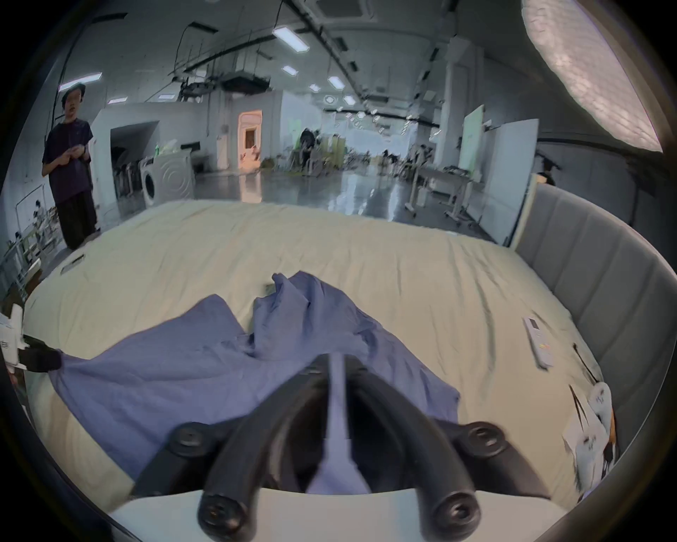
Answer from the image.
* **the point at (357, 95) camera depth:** 5.033 m
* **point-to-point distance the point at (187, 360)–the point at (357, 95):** 7.795 m
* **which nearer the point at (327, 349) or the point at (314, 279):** The point at (327, 349)
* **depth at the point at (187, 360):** 0.208 m
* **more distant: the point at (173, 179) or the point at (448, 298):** The point at (173, 179)
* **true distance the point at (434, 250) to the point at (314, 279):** 0.415 m
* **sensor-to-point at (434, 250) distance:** 0.578 m
